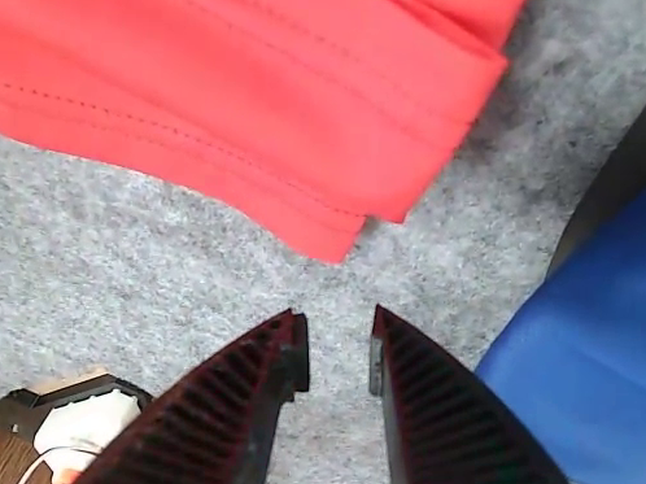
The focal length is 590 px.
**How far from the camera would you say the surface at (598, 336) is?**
~12.0 centimeters

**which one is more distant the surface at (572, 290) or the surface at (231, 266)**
the surface at (231, 266)

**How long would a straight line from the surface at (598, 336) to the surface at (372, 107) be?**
~6.6 centimeters

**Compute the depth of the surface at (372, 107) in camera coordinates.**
~11.2 centimeters

